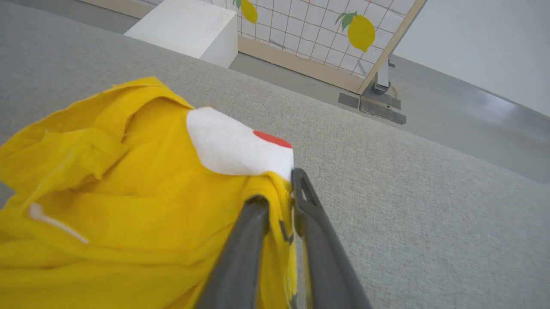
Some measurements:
| the white box at pixel (189,30) or the garment at pixel (129,192) in front | The garment |
| the surface at (121,193) vs the surface at (438,58) nearer camera | The surface at (121,193) |
| the surface at (315,37) camera range | 64.7 cm |
| camera range to the surface at (459,218) | 19.0 cm |
| distance from the white box at pixel (189,30) to the garment at pixel (129,192) | 61.7 cm |
